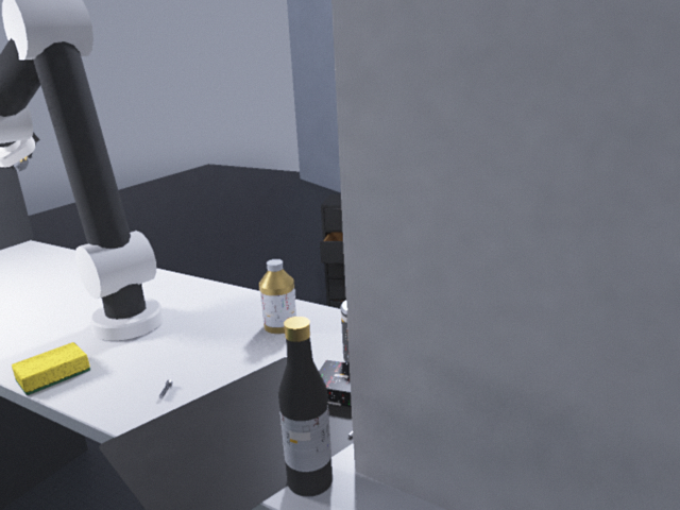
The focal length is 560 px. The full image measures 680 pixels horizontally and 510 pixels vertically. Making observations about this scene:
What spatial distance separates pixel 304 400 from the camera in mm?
661

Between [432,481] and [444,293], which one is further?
[432,481]

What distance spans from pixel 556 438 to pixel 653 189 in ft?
0.875

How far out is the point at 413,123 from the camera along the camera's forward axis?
541mm

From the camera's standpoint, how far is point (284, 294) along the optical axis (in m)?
1.087

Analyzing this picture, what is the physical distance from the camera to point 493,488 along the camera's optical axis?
24.83 inches

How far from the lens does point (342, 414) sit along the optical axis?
0.862 m

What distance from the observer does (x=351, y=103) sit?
1.874 ft

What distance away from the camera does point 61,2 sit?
39.64 inches

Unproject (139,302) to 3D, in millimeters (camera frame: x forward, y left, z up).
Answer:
(1144, 406, -96)

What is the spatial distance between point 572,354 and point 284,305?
0.653 m

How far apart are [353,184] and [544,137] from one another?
203 mm

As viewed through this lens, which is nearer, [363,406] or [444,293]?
[444,293]

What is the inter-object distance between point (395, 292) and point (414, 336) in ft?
0.175

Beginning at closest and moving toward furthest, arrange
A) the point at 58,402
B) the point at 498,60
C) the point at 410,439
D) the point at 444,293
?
the point at 498,60 → the point at 444,293 → the point at 410,439 → the point at 58,402

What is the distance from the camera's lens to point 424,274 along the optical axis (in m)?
0.589

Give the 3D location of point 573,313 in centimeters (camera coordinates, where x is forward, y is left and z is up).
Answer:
(51.5, -21.3, -5.4)

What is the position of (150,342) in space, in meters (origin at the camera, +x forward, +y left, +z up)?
(1.105, 0.372, -0.172)

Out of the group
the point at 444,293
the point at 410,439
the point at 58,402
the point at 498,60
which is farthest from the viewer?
the point at 58,402

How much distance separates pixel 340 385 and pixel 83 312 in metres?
0.677

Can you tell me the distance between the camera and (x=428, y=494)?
0.689m

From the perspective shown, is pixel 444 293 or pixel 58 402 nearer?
pixel 444 293

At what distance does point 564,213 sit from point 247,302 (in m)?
0.878
